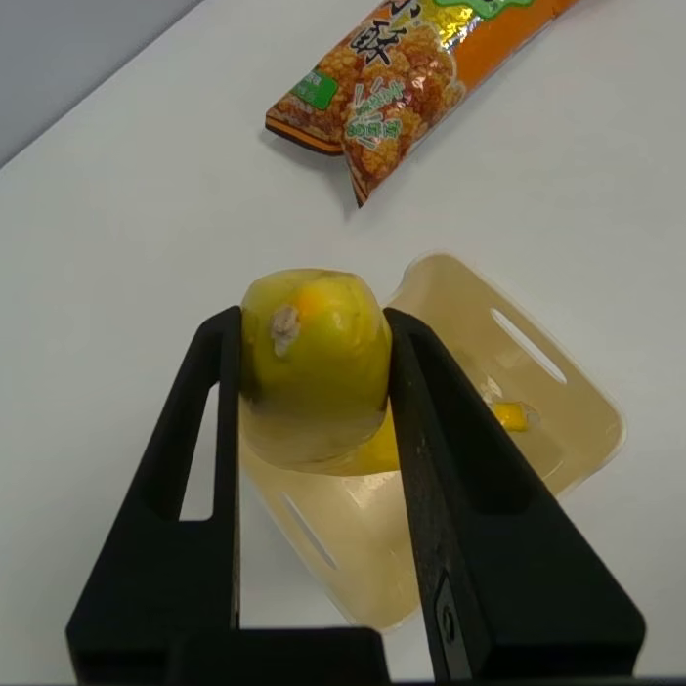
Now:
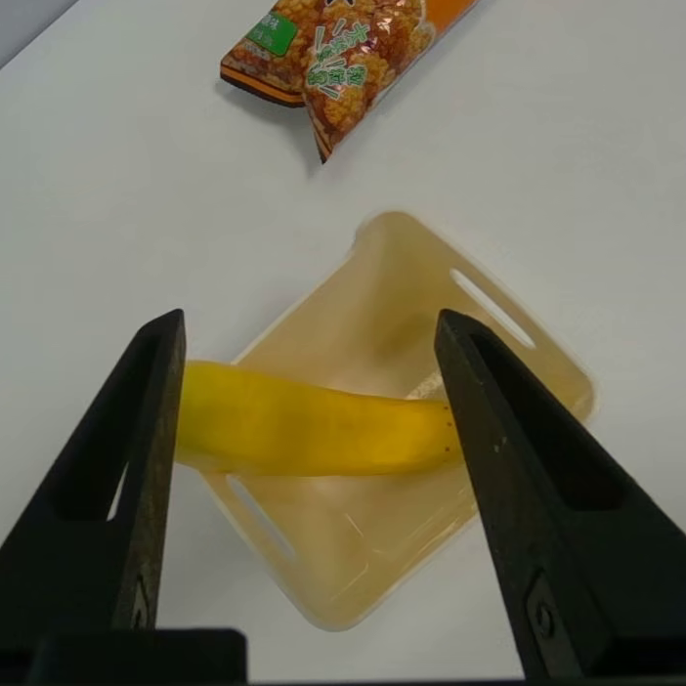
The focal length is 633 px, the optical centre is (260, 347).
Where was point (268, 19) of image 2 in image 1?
[311, 76]
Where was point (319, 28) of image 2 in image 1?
[358, 86]
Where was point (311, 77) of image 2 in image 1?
[350, 129]
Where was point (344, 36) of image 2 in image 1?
[381, 93]
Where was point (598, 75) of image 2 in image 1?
[619, 130]
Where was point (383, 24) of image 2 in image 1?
[417, 83]
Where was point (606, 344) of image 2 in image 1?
[627, 380]
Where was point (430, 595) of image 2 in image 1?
hidden
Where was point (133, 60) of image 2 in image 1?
[184, 110]
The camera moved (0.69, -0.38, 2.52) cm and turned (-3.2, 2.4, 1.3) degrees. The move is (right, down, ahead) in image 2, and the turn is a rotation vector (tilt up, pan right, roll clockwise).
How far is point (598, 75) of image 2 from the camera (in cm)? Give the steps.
Match in image 1: (619, 130)
Lens distortion: small
Without the rotation = (619, 130) rotated by (3.2, -2.4, -1.3) degrees = (586, 87)
Parallax in x = 586 - 598 = -12 px
Pixels from centre = 586 - 260 = 326 px
Depth = (focal length * move right - pixels from centre * move ahead) / parallax = (633 * 0.69 - 326 * 2.52) / (-12) = (436.77 - 821.52) / (-12) = -384.75 / (-12) = 32.1 cm
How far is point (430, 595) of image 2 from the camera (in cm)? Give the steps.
Match in image 1: hidden, so can't triangulate
Estimated depth ≈ 30.5 cm
